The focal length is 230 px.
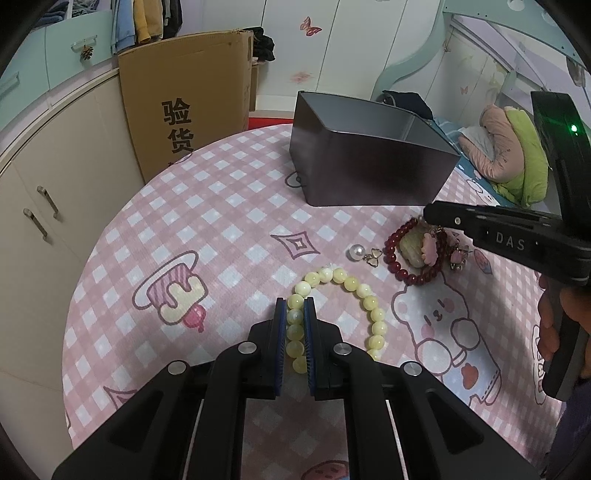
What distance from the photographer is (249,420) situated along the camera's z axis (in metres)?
0.092

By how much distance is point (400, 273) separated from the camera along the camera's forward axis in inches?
6.17

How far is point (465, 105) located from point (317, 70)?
125.2 centimetres

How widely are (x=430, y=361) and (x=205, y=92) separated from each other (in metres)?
0.836

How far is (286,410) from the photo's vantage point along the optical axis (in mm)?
98

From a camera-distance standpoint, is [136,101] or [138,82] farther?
[136,101]

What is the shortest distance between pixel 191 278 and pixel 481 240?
0.579 feet

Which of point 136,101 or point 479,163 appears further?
point 479,163

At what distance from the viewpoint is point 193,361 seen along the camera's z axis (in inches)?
4.14

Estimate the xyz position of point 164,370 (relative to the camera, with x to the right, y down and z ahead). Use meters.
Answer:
(-0.046, 0.042, 0.061)

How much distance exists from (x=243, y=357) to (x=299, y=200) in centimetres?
14.1

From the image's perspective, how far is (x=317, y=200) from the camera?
0.182 metres

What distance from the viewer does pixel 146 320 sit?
0.112 metres

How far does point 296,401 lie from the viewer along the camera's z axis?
0.102 m

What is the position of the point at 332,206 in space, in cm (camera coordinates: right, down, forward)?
(3.1, -3.4, 19.0)

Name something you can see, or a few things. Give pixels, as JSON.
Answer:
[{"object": "yellow bead bracelet", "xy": [344, 314]}]

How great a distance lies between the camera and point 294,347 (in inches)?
4.69

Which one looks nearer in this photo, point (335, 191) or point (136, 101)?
point (335, 191)
